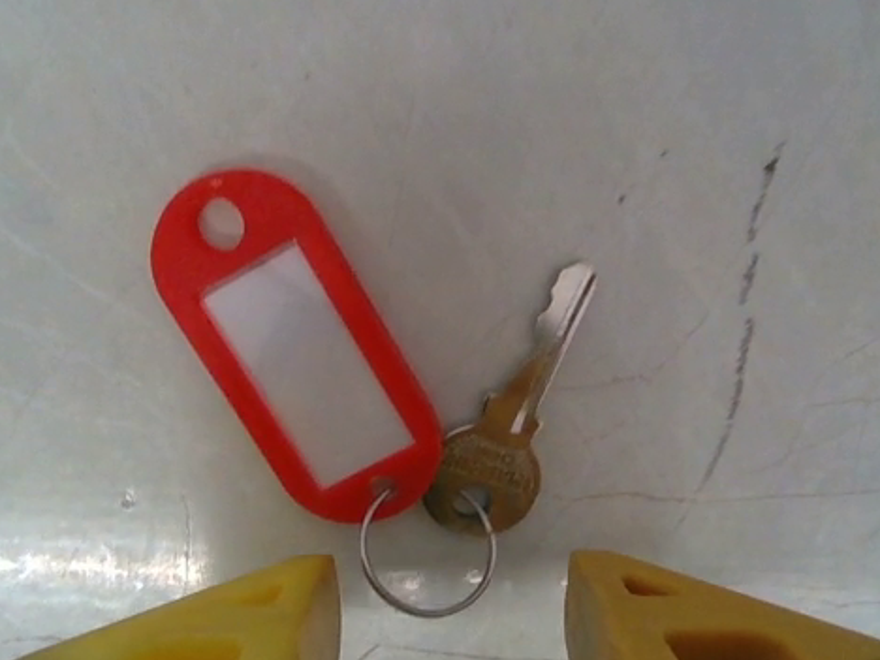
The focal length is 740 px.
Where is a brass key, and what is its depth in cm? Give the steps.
Pixel: (514, 429)
Edge pixels: (467, 532), (564, 269)
Size in pixels = sqrt((564 - 467)^2 + (532 - 269)^2) = 280 px
True size ≈ 3.8 cm
Depth = focal length * true size / size in pixels = 740 * 3.8 / 280 = 10.0 cm
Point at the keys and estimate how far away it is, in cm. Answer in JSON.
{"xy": [299, 352], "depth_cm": 9.5}
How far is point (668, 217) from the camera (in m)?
0.09
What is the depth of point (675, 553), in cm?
10.4
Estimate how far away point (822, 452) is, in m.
0.10
